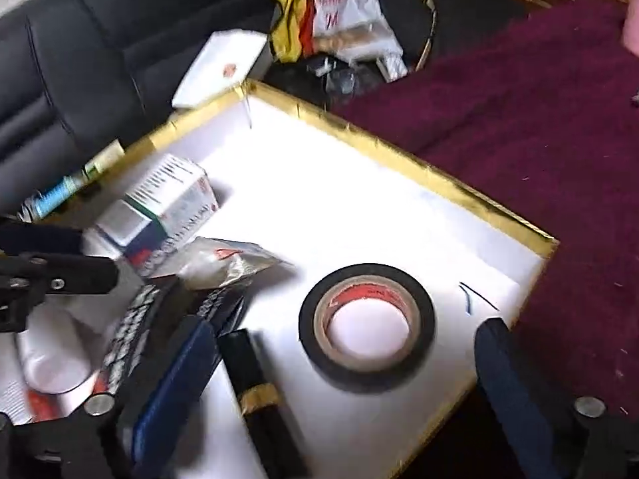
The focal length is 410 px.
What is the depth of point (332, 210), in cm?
23.6
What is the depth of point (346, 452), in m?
0.149
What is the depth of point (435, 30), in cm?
99.1
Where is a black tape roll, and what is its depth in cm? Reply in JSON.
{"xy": [383, 282], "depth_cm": 18.8}
